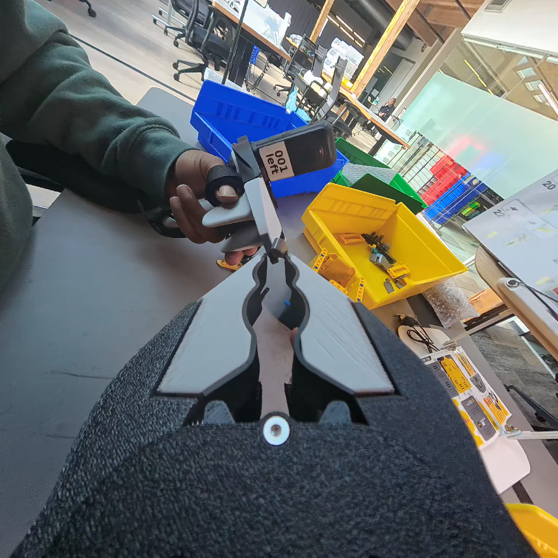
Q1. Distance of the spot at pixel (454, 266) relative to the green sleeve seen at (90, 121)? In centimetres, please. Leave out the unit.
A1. 63.0

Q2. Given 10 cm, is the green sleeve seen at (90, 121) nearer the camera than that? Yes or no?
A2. no

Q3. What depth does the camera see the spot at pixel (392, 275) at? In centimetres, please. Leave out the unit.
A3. 49.7

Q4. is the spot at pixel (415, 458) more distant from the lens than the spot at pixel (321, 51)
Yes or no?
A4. no

